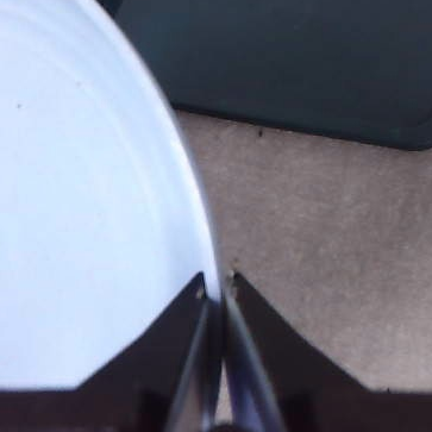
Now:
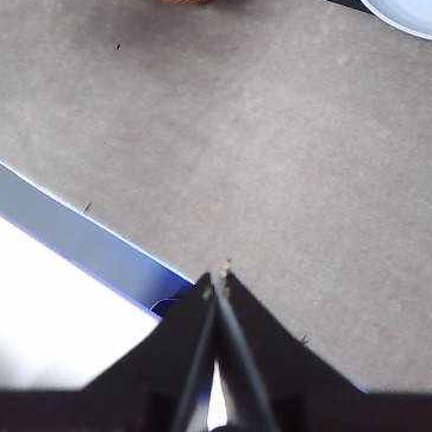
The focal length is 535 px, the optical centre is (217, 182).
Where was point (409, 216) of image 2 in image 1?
hidden
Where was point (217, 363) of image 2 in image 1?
on the gripper
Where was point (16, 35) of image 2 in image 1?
out of view
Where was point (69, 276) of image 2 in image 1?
out of view
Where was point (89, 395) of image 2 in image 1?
on the gripper
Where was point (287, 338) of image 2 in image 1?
on the gripper
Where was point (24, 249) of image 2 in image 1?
out of view
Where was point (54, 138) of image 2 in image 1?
out of view
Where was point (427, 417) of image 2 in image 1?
on the gripper
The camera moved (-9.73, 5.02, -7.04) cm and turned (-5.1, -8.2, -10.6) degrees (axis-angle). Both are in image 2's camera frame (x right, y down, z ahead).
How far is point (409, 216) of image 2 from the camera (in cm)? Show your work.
Match in image 1: hidden, so can't triangulate
Depth: about 38.0 cm
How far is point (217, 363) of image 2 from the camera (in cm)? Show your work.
Match in image 1: it moves with the camera, so can't triangulate
Depth: about 11.9 cm
